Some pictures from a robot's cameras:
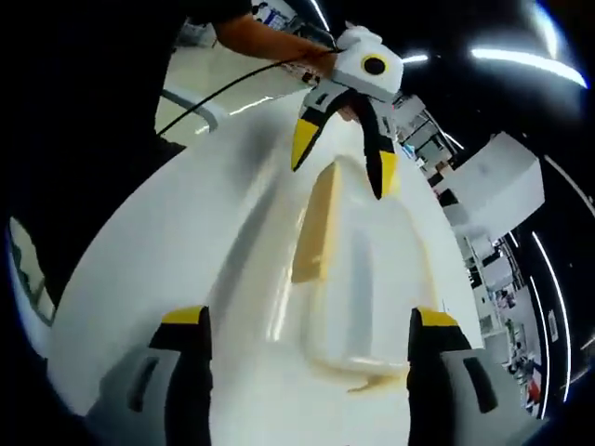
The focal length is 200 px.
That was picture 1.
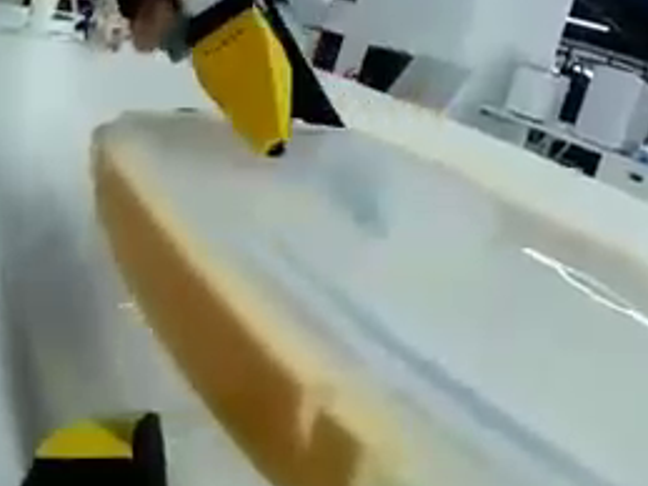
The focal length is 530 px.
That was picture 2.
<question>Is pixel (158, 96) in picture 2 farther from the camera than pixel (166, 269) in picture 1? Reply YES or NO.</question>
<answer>YES</answer>
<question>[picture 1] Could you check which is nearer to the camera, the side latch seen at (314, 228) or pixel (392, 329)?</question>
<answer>The side latch seen at (314, 228)</answer>
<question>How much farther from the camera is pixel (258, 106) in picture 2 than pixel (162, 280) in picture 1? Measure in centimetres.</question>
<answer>6.2 cm</answer>
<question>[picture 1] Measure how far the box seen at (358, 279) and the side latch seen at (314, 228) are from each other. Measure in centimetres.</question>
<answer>About 13.6 cm</answer>
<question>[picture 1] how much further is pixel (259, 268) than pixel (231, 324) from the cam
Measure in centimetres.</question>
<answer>About 4.0 cm</answer>
